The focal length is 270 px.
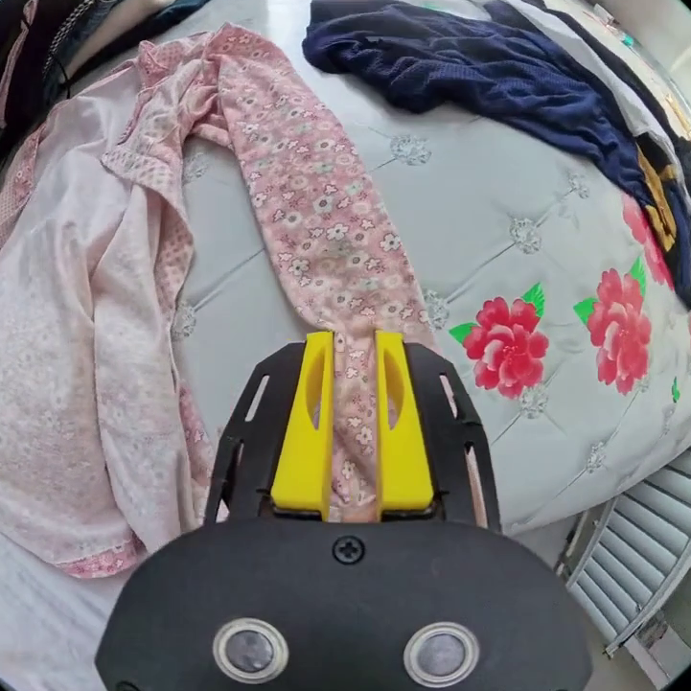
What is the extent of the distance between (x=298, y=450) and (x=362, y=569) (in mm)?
36

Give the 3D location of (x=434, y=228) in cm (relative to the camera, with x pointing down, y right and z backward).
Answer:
(-8.8, 6.8, -18.6)

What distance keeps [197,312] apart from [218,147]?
0.508 feet

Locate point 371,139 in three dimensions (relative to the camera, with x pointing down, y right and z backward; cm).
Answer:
(-17.1, 2.3, -18.5)

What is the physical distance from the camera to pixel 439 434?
0.238 ft

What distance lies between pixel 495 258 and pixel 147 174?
0.307 meters

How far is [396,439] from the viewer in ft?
0.239

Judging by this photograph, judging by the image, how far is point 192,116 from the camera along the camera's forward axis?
6.61 inches

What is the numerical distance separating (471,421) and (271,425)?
0.060 meters

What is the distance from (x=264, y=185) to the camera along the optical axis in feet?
0.593

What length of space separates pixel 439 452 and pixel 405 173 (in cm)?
20.4

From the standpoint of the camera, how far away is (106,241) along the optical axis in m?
0.166

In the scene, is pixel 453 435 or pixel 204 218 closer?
pixel 453 435

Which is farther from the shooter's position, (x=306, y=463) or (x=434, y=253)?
(x=434, y=253)

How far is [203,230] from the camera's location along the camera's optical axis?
0.186 meters

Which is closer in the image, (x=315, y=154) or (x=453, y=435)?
(x=453, y=435)

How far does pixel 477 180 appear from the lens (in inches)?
7.32

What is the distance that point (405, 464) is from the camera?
6.6cm

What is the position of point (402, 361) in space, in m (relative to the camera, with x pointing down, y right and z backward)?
(0.006, 0.021, -0.098)

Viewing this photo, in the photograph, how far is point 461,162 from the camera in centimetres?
18.6

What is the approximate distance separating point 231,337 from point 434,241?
168 mm
